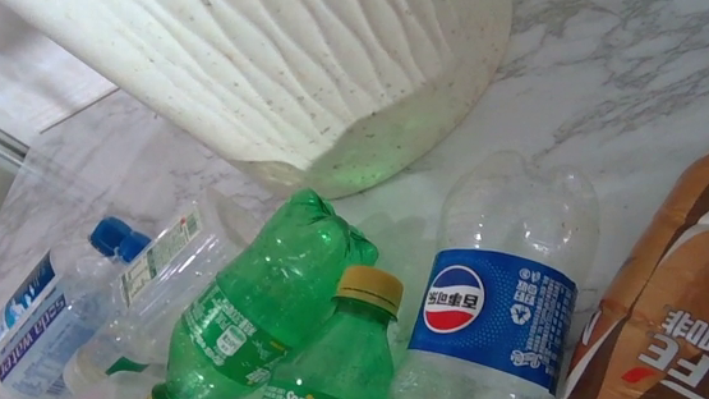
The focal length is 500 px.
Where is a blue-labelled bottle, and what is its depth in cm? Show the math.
Pixel: (477, 377)
Edge pixels: (409, 345), (555, 385)
Span in pixels = sqrt((555 - 409)^2 + (385 - 345)^2) = 151 px
True span: about 5.3 cm
Distance from the camera = focal length * true span / span in pixels = 500 * 5.3 / 151 = 17.5 cm
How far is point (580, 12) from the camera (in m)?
0.279
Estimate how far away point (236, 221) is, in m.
0.297
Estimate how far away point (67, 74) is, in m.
0.639
